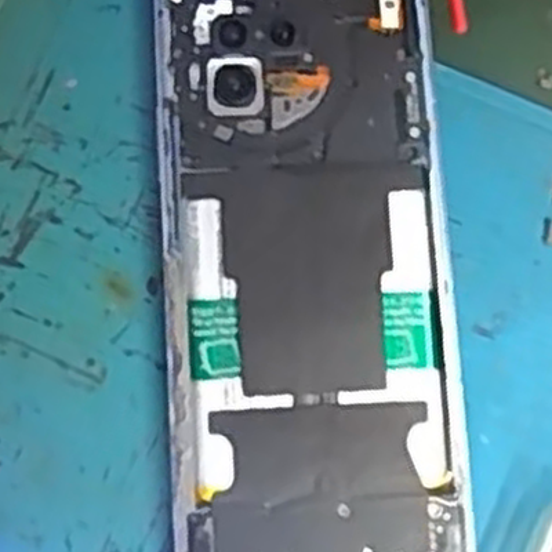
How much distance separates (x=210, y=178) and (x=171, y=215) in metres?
0.01

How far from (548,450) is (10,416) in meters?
0.14

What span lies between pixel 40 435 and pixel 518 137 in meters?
0.15

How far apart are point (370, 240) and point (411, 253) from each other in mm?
11

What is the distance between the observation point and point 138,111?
0.27 m

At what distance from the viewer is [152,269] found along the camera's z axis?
0.27 metres

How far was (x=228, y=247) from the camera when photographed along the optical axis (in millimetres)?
262

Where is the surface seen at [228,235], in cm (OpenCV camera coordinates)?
(-1.2, -1.1, 26.1)

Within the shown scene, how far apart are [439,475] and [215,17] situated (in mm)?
131

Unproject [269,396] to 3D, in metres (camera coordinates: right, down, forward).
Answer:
(-0.002, 0.030, 0.260)

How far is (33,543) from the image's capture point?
0.26m

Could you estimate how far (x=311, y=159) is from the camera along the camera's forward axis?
26.6 cm

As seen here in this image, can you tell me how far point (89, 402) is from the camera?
264 millimetres

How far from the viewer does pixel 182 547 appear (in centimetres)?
25.7

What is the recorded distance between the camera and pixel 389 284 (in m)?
0.26

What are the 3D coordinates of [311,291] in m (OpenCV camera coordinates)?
(0.009, 0.004, 0.262)

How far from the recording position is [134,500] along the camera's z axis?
264 mm

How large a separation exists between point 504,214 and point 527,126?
0.084 ft
